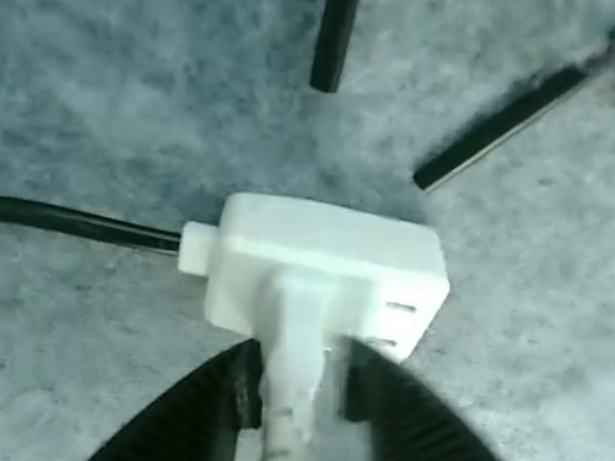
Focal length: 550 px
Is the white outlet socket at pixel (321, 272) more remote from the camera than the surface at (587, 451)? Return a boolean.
false
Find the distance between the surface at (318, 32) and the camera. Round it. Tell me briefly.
9 cm from the camera.
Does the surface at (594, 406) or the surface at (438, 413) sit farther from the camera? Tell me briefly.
Probably the surface at (594, 406).
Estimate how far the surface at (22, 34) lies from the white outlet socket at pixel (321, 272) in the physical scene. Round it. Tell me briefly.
~7 cm
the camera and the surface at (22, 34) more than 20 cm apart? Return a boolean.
false
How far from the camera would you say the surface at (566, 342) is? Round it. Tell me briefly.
Close to 15 cm.
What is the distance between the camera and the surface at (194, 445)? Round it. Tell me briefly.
Depth: 9 cm.
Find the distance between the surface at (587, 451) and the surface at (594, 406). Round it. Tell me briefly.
Around 3 cm, point to point.
